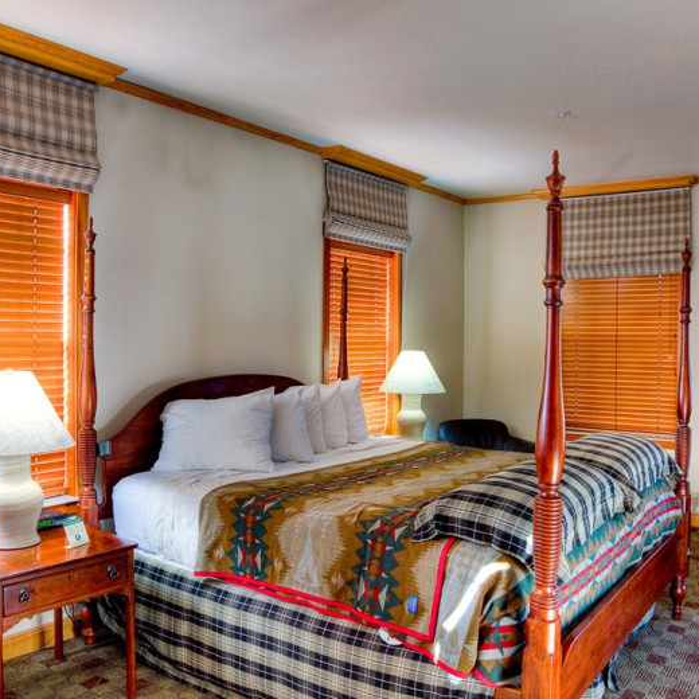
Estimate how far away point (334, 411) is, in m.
4.105
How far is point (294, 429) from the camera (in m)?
3.695
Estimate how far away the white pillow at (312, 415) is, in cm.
393.4
